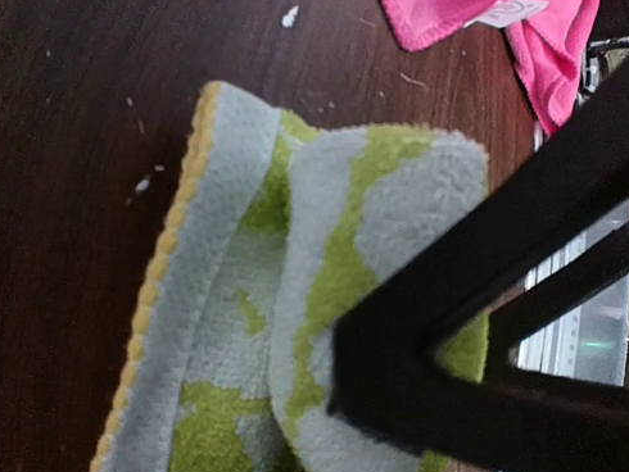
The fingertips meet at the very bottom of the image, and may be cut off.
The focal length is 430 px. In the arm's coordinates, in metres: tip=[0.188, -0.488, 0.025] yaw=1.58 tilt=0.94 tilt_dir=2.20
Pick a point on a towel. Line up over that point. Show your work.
Towel: at (293, 217)
Where the gripper would land: (310, 446)
Gap right in the picture ≈ -0.027 m
Gap up in the picture ≈ 0.056 m
Picture right, in the arm's axes = (cos(yaw), sin(yaw)) = (cos(1.58), sin(1.58)) = (-0.009, 1.000)
Picture up, in the arm's axes = (-sin(yaw), cos(yaw)) = (-1.000, -0.009)
Move = gap right × picture right + gap up × picture up = -0.027 × (-0.009, 1.000) + 0.056 × (-1.000, -0.009) = (-0.056, -0.028) m
Goal = tip + move = (0.188, -0.488) + (-0.056, -0.028) = (0.132, -0.516) m
Length of the move = √((-0.056)² + (-0.028)²) = 0.063 m
Lined up before the move (within 0.02 m)? 0.063 ≥ 0.02, so no
